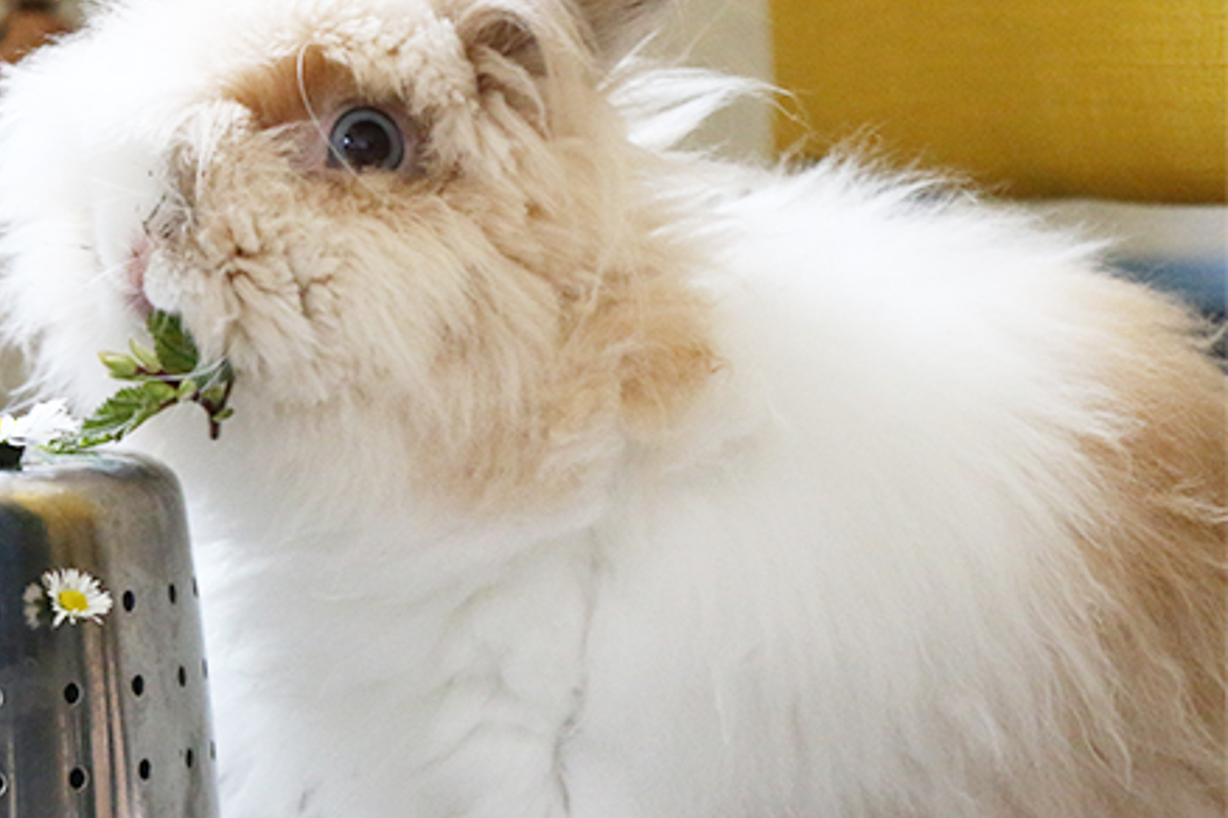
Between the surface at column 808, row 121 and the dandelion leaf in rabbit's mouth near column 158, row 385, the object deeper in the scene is the surface at column 808, row 121.
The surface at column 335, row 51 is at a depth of 779 mm.
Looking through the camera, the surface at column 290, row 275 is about 769 mm away.
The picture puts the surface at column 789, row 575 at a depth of 786 mm.
